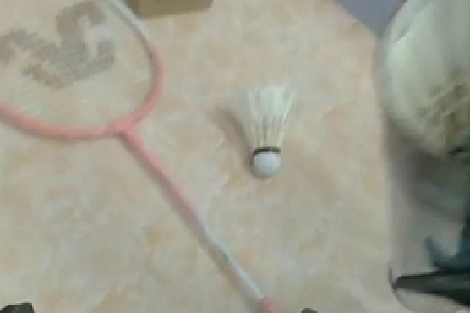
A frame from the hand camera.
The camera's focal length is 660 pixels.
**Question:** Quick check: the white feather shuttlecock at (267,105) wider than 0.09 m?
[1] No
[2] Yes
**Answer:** [1] No

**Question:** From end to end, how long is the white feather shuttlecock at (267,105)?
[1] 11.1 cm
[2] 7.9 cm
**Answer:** [2] 7.9 cm

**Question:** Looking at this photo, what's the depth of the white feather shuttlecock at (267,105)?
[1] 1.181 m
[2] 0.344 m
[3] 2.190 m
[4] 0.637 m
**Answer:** [4] 0.637 m

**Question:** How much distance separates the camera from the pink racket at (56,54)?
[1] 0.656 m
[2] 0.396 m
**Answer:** [1] 0.656 m

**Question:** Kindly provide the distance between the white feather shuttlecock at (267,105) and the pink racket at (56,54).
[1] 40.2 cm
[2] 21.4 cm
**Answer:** [2] 21.4 cm

